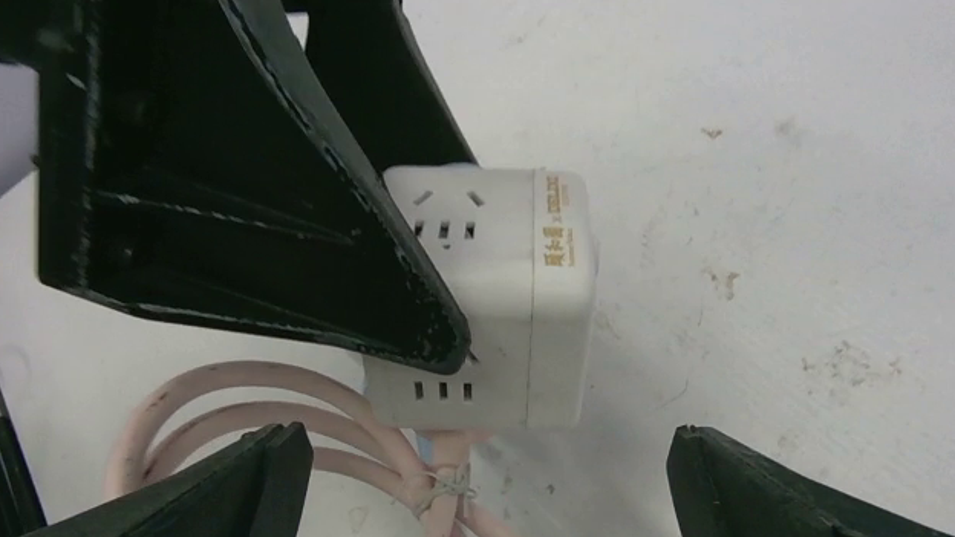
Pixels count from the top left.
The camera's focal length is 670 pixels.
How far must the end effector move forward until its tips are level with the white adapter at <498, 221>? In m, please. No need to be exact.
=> About 0.05 m
